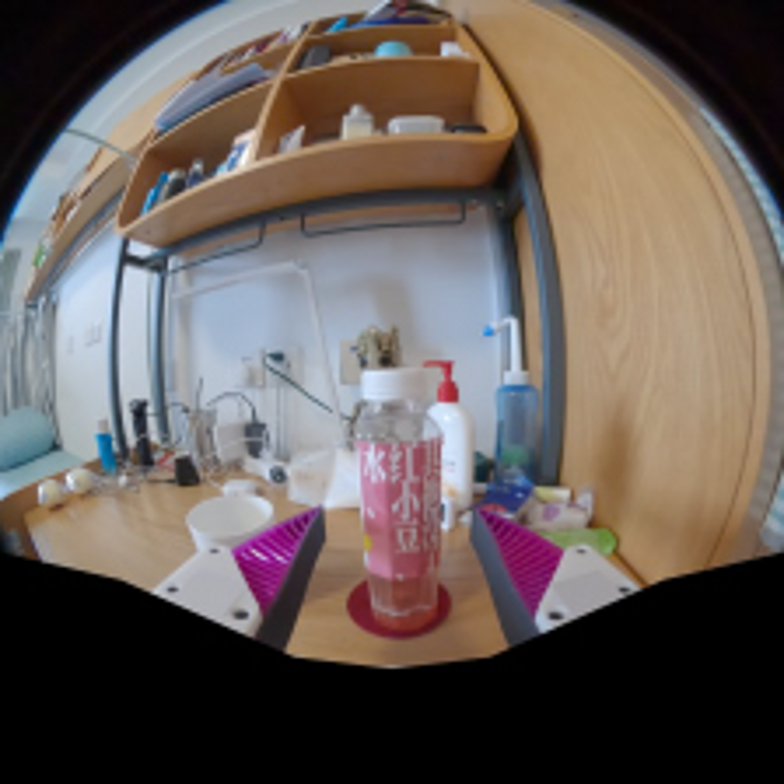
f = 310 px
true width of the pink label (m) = 0.05
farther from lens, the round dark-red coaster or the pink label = round dark-red coaster
